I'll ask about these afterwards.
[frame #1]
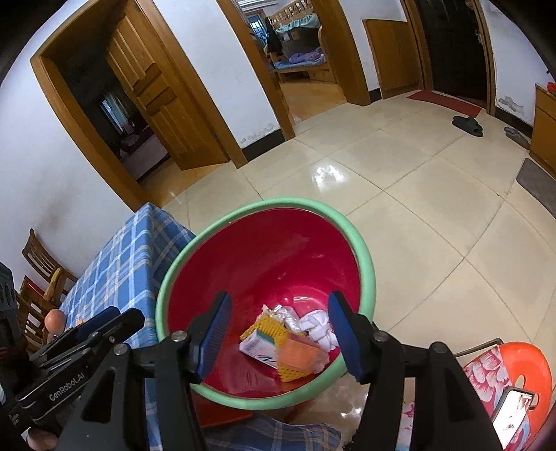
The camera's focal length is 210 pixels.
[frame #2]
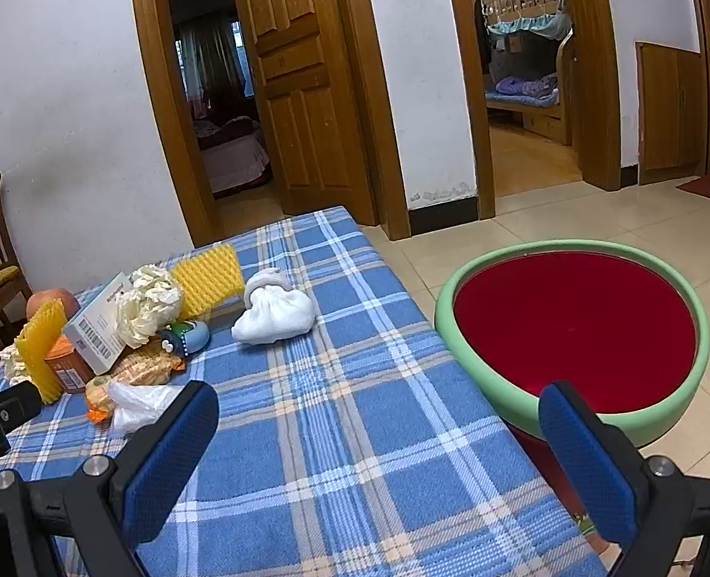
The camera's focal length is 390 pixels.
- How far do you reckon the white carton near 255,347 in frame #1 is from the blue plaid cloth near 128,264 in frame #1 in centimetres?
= 26.5
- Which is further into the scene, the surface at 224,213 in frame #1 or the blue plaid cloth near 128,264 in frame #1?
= surface at 224,213 in frame #1
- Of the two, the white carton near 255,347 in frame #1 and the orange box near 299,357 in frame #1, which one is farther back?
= white carton
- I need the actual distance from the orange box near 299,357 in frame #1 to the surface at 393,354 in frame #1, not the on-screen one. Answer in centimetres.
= 24.6
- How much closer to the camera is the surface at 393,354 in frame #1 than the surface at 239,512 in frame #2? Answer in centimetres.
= 11.2
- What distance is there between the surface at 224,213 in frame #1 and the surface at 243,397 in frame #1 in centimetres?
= 122.0
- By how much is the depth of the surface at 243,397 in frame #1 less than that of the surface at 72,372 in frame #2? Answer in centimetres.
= 12.5
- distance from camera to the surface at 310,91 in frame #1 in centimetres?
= 245.7
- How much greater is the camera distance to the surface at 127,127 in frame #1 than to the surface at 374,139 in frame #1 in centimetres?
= 199.9
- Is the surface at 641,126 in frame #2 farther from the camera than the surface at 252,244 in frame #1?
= Yes.
